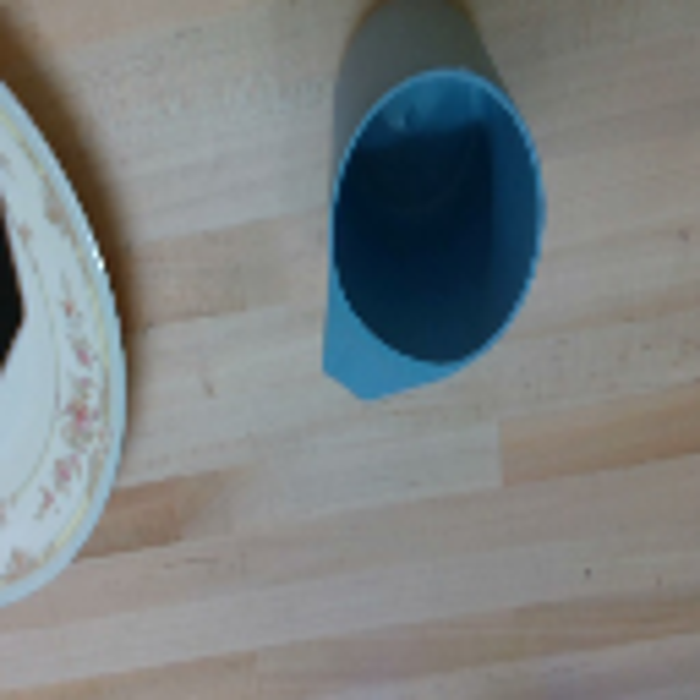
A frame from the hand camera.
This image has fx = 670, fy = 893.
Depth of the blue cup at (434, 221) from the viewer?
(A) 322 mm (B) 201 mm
A

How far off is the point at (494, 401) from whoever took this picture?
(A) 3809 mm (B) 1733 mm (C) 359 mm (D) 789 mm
C

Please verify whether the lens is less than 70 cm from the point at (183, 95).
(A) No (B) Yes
B

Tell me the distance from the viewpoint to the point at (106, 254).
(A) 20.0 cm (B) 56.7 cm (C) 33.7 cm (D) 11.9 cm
C

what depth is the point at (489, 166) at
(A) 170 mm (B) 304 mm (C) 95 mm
B

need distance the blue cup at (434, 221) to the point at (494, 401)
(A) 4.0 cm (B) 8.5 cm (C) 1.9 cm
B

